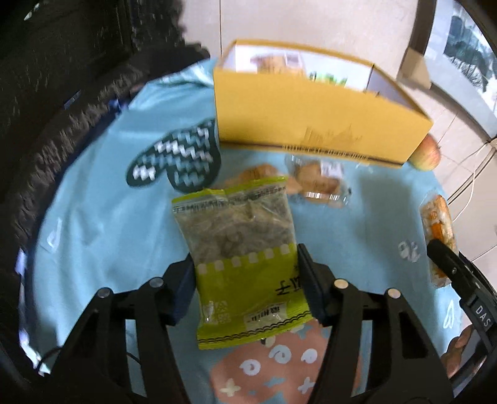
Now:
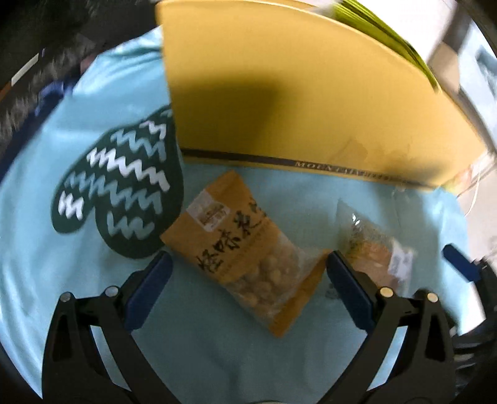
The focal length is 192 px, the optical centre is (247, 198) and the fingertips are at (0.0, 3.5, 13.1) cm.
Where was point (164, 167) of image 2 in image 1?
[209, 150]
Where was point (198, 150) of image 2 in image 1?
[233, 140]
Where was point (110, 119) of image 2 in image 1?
[168, 125]
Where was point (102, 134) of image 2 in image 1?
[165, 133]
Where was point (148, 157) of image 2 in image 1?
[199, 146]
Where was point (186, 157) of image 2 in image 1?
[222, 145]
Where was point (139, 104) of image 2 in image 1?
[187, 117]
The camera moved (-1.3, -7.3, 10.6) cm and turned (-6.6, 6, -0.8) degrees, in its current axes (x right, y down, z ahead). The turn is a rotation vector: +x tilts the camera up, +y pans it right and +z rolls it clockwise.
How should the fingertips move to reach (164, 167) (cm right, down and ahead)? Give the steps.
Same point in image 1: (209, 150)
Lens distortion: small
Corrected for the turn = (209, 150) rotated by (6.6, -6, 0.8) degrees = (187, 123)
Parallax in y = 123 - 167 = -44 px
Pixels from centre = 123 - 198 = -75 px
Depth = (focal length * move down - pixels from centre * move ahead) / parallax = (192 * (-7.3) - (-75) * 10.6) / (-44) = (-1401.6 - (-795)) / (-44) = -606.6 / (-44) = 13.8 cm
Right of the camera ≈ -6.5 cm
Down from the camera ≈ -2.4 cm
From the fingertips = (right, down, depth) - fingertips = (-6.5, -2.4, 13.8) - (0.0, 3.5, 13.1) = (-6.5, -5.9, 0.7) cm
Would closing now pinch that exact spot? no
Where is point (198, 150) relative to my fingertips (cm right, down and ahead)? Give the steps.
Same point in image 1: (233, 140)
Lens distortion: small
Corrected for the turn = (233, 140) rotated by (6.6, -6, 0.8) degrees = (212, 114)
Parallax in y = 114 - 150 = -36 px
Pixels from centre = 114 - 198 = -84 px
Depth = (focal length * move down - pixels from centre * move ahead) / parallax = (192 * (-7.3) - (-84) * 10.6) / (-36) = (-1401.6 - (-890.4)) / (-36) = -511.2 / (-36) = 14.2 cm
Right of the camera ≈ -3.8 cm
Down from the camera ≈ -3.7 cm
From the fingertips = (right, down, depth) - fingertips = (-3.8, -3.7, 14.2) - (0.0, 3.5, 13.1) = (-3.8, -7.2, 1.1) cm
Would closing now pinch that exact spot? no
